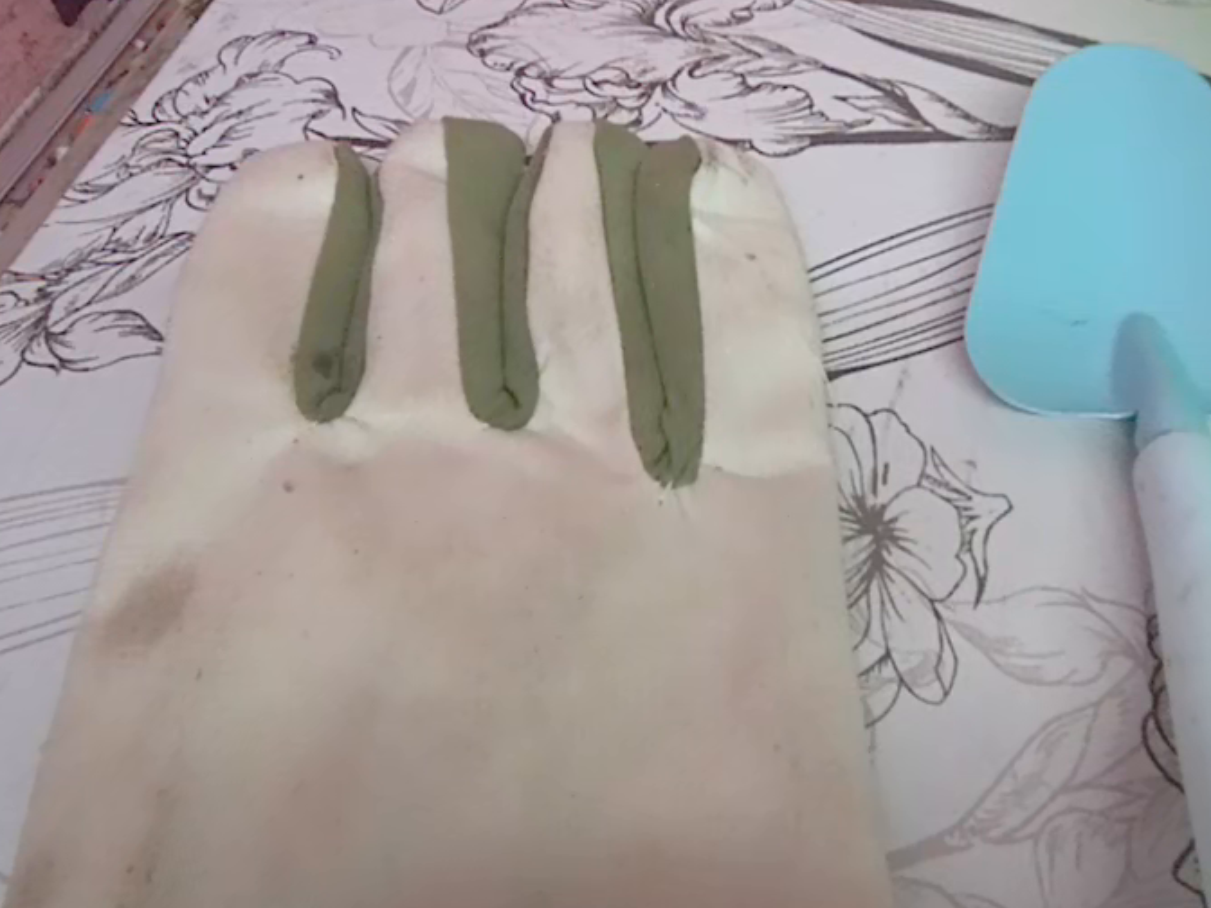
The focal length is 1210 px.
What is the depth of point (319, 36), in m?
0.340
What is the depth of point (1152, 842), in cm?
18.4
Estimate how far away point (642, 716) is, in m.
0.194
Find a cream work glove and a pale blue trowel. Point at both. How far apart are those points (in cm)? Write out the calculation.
Cream work glove: pixel (474, 708), depth ≈ 19.5 cm
Pale blue trowel: pixel (1159, 258), depth ≈ 24.9 cm
Difference in the image plane ≈ 14.5 cm
Depth difference = 24.9 - 19.5 = 5.4 cm
Straight-line distance = √(difference in the image plane² + depth difference²) = √(14.5² + 5.4²) = 15.5 cm
